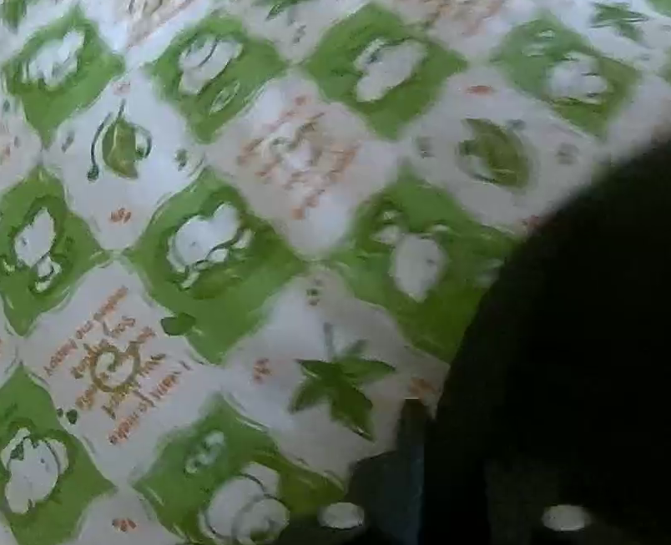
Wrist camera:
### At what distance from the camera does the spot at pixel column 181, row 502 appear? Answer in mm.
It's about 112 mm away.

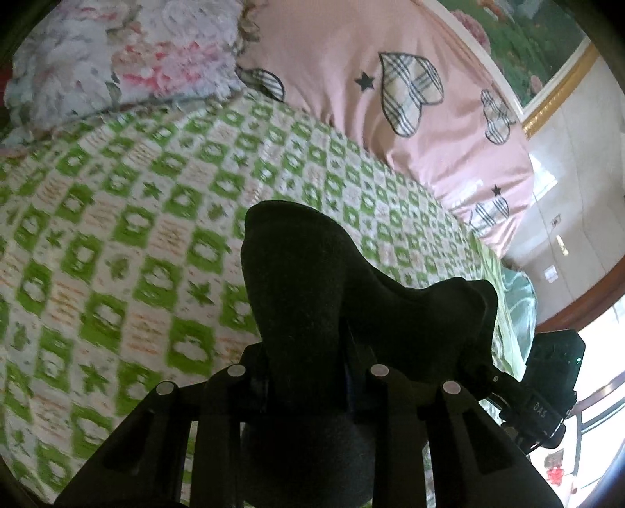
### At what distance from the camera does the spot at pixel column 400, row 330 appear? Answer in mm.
It's about 137 mm away.

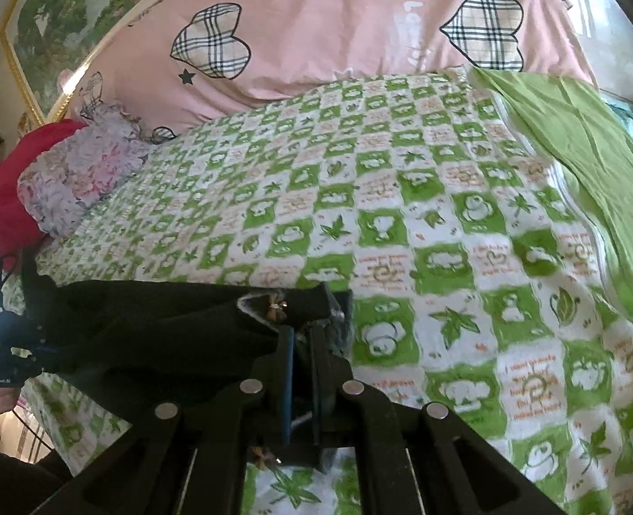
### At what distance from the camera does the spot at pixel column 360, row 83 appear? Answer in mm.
It's about 429 mm away.

